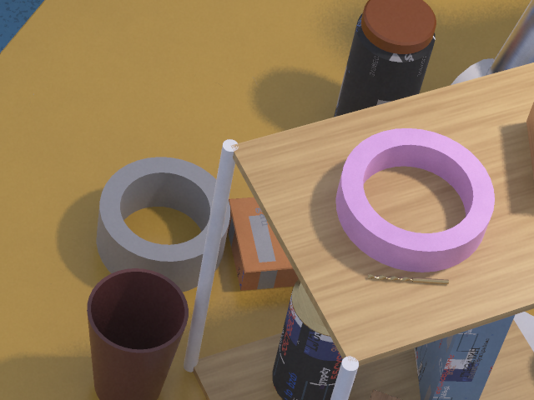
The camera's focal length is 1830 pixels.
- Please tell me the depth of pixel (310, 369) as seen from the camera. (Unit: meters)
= 1.42
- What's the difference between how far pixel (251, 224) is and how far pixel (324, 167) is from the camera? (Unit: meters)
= 0.29
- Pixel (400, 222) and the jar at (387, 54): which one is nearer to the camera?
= pixel (400, 222)
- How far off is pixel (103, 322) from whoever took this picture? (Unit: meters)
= 1.44
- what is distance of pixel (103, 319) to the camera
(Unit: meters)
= 1.44
